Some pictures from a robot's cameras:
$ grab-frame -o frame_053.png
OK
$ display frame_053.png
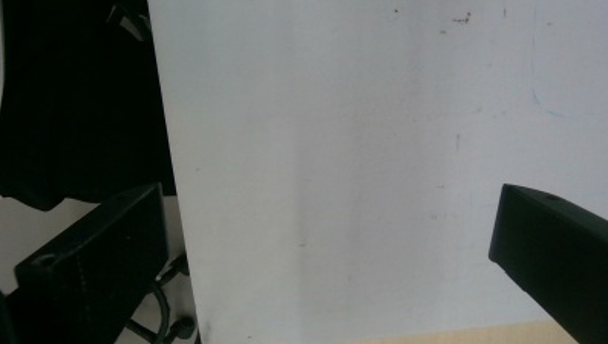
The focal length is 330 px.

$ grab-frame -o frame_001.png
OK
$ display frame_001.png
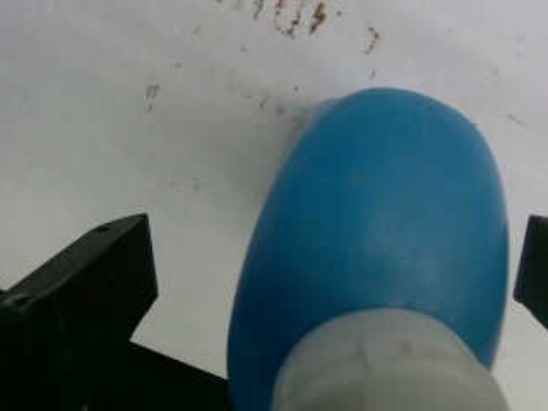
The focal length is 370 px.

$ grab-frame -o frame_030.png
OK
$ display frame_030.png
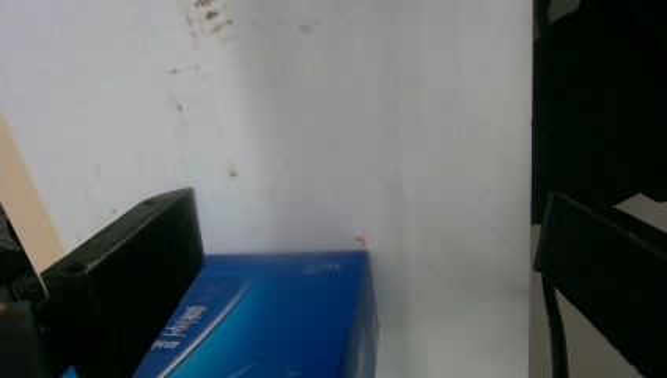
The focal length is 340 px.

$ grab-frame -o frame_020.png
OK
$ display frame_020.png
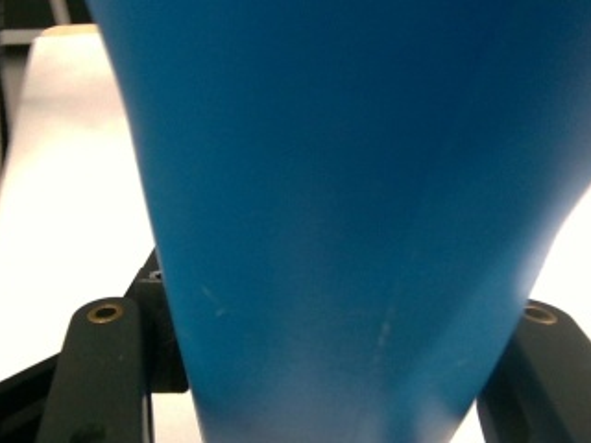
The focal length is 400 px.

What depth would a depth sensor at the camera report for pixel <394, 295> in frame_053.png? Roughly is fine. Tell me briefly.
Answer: About 30 cm from the camera.
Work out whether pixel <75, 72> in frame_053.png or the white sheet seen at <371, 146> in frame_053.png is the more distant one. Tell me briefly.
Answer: Pixel <75, 72> in frame_053.png is farther.
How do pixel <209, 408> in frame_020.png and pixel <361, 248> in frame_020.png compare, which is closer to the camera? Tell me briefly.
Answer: Going with pixel <361, 248> in frame_020.png.
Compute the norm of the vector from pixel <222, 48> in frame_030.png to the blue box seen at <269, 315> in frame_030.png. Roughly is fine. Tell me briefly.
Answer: approx 22 cm
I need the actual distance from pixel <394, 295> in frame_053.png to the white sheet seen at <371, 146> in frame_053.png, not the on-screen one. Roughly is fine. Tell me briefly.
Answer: They're about 14 cm apart.
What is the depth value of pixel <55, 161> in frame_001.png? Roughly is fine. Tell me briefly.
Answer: The depth is 23 cm.
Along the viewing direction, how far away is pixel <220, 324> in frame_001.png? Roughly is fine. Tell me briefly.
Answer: About 25 cm.
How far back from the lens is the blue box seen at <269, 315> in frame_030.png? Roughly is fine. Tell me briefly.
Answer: About 24 cm.
